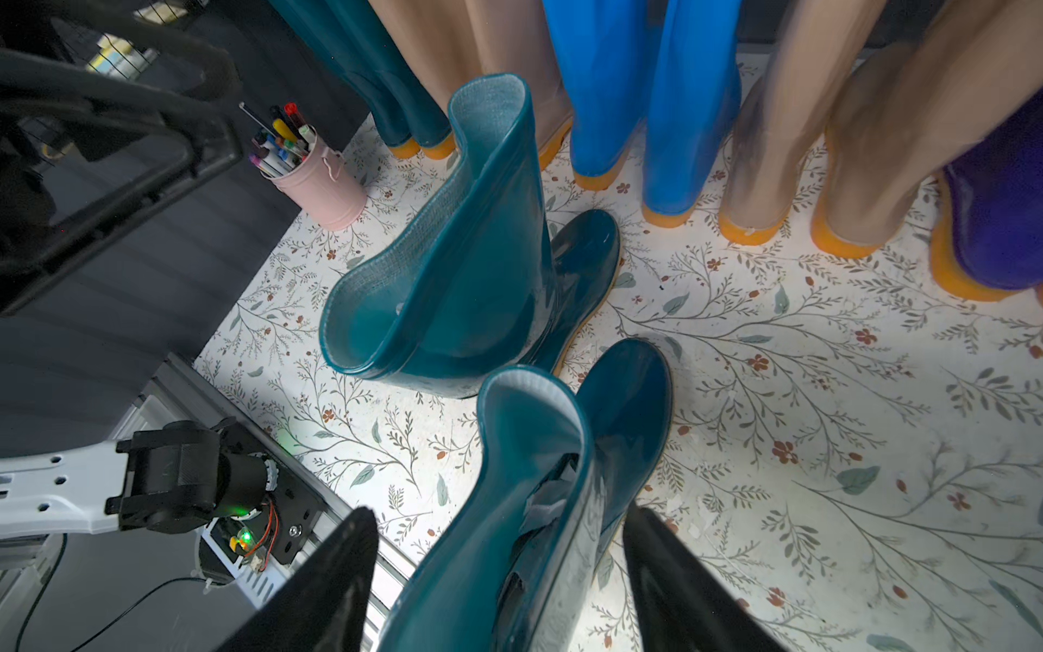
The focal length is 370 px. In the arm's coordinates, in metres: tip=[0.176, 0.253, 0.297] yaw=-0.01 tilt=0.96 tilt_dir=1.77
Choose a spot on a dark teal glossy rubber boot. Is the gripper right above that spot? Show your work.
Dark teal glossy rubber boot: at (476, 297)
Spot straight below the gripper: (596, 522)
Error right in the image: about -0.034 m
Error up in the image: about 0.100 m
Image right, in the arm's axes = (cos(yaw), sin(yaw)) = (cos(-0.01), sin(-0.01)) = (1.000, -0.010)
Image up, in the arm's axes = (-sin(yaw), cos(yaw)) = (0.010, 1.000)
Move = error right * image right + error up * image up = -0.034 * (1.000, -0.010) + 0.100 * (0.010, 1.000) = (-0.033, 0.100) m
New position = tip + move = (0.176, 0.253) + (-0.033, 0.100) = (0.143, 0.353) m
Length of the move = sqrt((-0.033)^2 + 0.100^2) = 0.105 m
Lined up (within 0.02 m)? 0.105 >= 0.02, so no
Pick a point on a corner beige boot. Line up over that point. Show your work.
Corner beige boot: at (787, 105)
Spot straight below the gripper: (596, 522)
Error right in the image: about 0.165 m
Error up in the image: about 0.235 m
Image right, in the arm's axes = (cos(yaw), sin(yaw)) = (cos(-0.01), sin(-0.01)) = (1.000, -0.010)
Image up, in the arm's axes = (-sin(yaw), cos(yaw)) = (0.010, 1.000)
Move = error right * image right + error up * image up = 0.165 * (1.000, -0.010) + 0.235 * (0.010, 1.000) = (0.167, 0.233) m
New position = tip + move = (0.176, 0.253) + (0.167, 0.233) = (0.343, 0.486) m
Length of the move = sqrt(0.167^2 + 0.233^2) = 0.287 m
Already lined up (within 0.02 m)? 0.287 >= 0.02, so no
